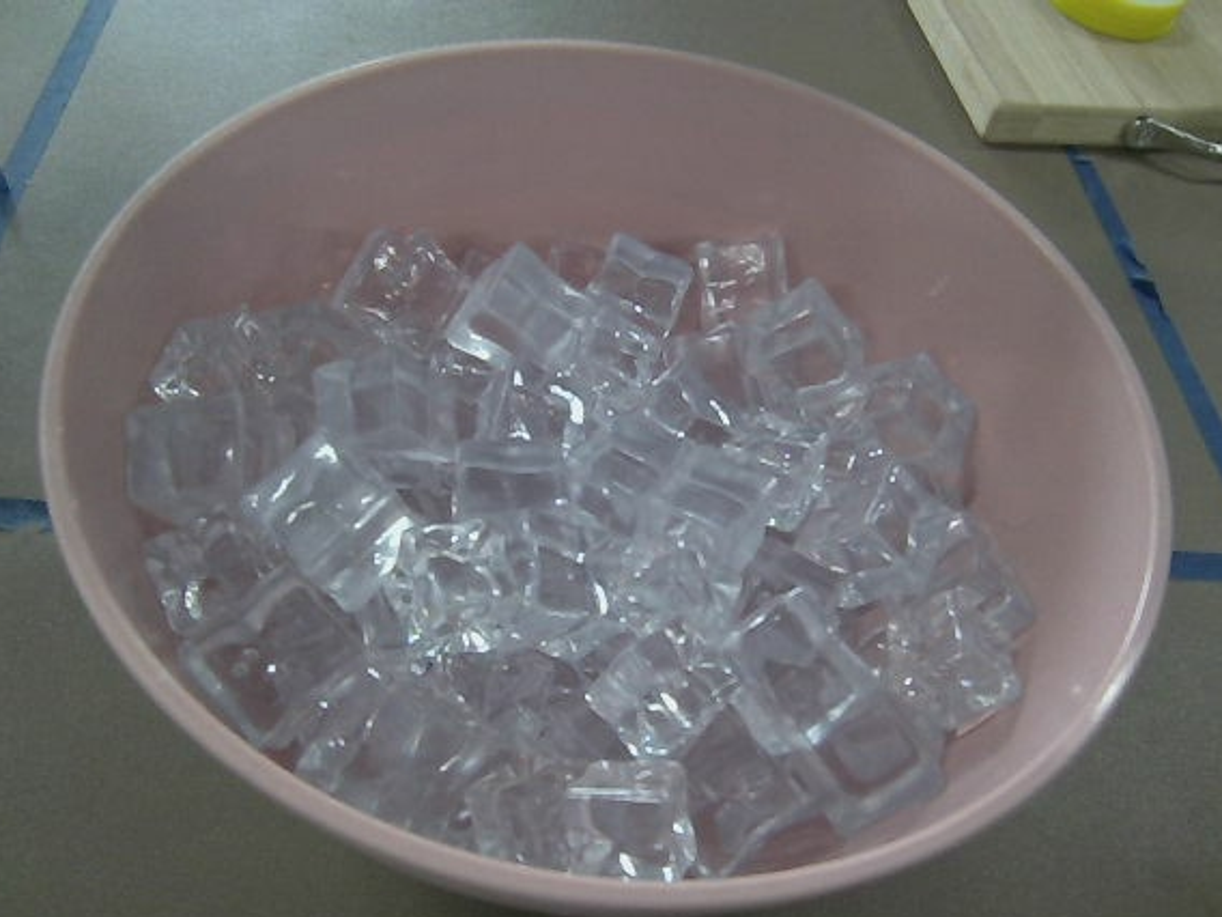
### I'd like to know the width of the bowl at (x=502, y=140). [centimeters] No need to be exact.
Roughly 20 centimeters

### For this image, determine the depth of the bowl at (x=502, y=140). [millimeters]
Roughly 247 millimeters

